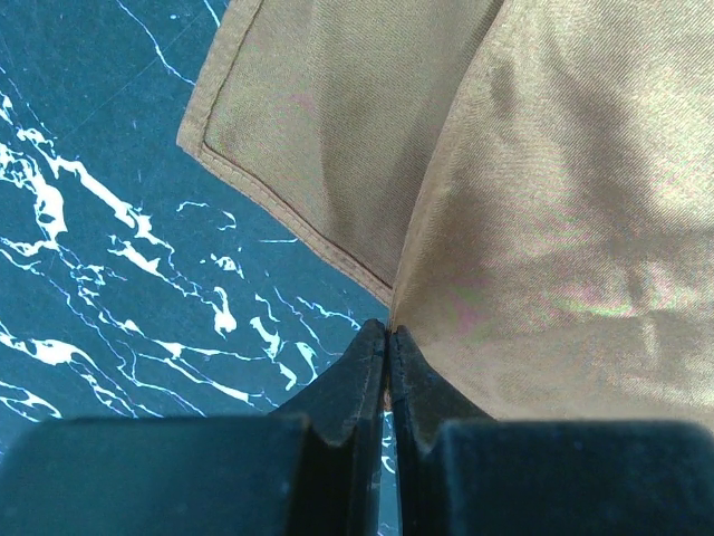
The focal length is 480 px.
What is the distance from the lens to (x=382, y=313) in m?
0.170

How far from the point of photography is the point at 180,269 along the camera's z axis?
188mm

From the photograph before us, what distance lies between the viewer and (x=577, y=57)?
0.115 meters

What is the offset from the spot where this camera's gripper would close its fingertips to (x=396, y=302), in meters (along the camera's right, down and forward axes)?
(0.004, -0.008, 0.011)

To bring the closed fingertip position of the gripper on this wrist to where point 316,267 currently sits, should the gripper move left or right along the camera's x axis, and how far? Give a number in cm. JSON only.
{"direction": "left", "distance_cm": 2.3}

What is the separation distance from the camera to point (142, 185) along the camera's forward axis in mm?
174

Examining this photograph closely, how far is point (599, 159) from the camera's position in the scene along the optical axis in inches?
4.88

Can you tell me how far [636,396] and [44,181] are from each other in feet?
0.734

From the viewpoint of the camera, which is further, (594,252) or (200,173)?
(200,173)

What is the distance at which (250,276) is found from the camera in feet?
0.589

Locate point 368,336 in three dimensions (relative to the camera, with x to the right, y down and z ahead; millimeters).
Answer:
(3, 18, 127)

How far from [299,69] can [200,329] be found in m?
0.113

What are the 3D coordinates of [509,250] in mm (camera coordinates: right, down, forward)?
(46, -5, 143)

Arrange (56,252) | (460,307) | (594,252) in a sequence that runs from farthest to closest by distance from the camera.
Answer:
1. (56,252)
2. (460,307)
3. (594,252)

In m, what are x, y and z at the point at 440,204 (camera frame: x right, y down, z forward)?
(0.025, -0.019, 0.142)

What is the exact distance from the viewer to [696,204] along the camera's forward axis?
0.396 feet

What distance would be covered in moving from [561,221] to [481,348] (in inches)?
2.00

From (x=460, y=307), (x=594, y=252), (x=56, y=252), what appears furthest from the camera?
(x=56, y=252)

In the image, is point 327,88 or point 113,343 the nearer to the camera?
point 327,88

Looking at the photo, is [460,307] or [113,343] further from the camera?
[113,343]

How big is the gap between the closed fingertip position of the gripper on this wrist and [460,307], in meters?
0.026

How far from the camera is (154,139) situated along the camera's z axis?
6.43 inches

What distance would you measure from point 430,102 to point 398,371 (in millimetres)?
74

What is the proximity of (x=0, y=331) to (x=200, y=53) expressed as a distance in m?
0.182

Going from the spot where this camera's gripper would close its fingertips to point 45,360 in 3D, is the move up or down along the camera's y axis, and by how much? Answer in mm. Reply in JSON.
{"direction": "down", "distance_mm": 25}

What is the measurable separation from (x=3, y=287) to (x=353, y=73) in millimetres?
190

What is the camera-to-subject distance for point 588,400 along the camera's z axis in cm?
15.7
